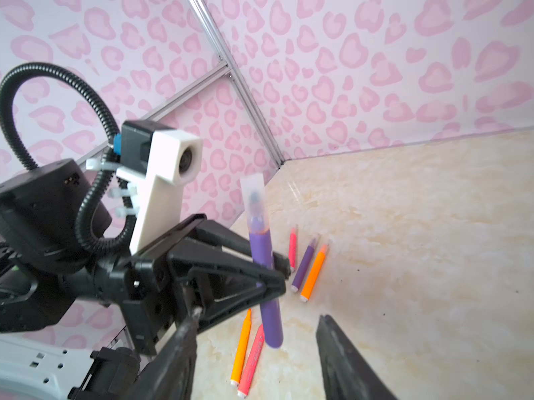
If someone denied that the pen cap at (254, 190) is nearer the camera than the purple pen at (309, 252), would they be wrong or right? Wrong.
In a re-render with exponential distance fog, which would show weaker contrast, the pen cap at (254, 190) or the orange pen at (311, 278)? The orange pen.
